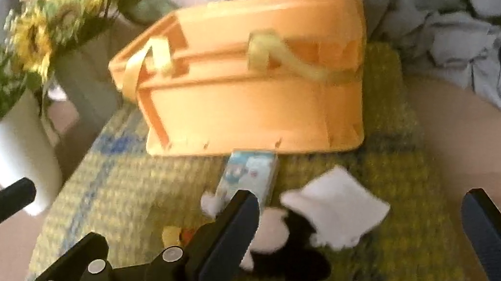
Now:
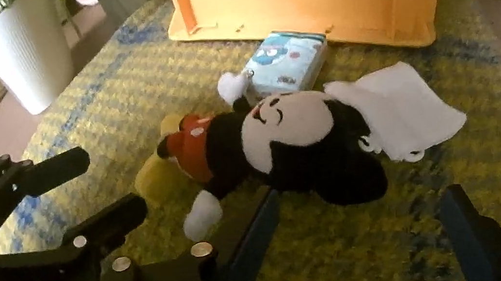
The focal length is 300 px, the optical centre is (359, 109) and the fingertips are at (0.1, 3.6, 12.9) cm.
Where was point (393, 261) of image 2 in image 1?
out of view
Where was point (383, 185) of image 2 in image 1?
[328, 270]
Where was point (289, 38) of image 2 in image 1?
[248, 157]
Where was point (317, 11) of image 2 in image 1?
[266, 129]
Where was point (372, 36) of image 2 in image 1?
[312, 146]
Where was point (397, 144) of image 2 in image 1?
[337, 237]
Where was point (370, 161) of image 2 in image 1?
[317, 255]
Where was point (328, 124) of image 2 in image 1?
[286, 235]
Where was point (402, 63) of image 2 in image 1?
[338, 166]
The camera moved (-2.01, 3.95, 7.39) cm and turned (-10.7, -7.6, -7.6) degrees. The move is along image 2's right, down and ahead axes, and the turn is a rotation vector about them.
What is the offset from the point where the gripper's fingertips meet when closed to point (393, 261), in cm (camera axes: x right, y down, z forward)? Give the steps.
In image 1: out of view, so can't triangulate
Depth by eye ≈ 14.4 cm
Right of the camera ≈ 1.8 cm
Down from the camera ≈ 8.1 cm
Offset = (right, down, depth) - fingertips = (1.8, 8.1, 14.4) - (0.1, 3.6, 12.9) = (1.7, 4.5, 1.5) cm
Would the fingertips close on that exact spot? no
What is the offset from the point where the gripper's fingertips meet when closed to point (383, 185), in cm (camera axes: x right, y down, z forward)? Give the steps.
In image 1: (328, 270)
Lens distortion: too large to triangulate
Depth by eye ≈ 14.1 cm
Right of the camera = (x - centre x) * depth / focal length = (383 - 359) * 14.1 / 300 = 1.1 cm
Down from the camera = (y - centre y) * depth / focal length = (185 - 109) * 14.1 / 300 = 3.6 cm
Offset = (right, down, depth) - fingertips = (1.1, 3.6, 14.1) - (0.1, 3.6, 12.9) = (1.0, 0.0, 1.2) cm
Would the fingertips close on that exact spot? maybe
